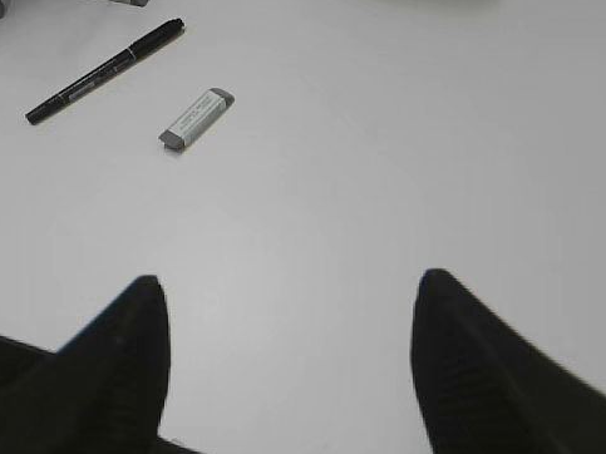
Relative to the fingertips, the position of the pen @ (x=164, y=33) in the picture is higher.
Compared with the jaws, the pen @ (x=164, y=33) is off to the left.
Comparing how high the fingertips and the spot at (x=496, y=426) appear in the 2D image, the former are higher.
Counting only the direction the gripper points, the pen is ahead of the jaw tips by 39.1 cm.
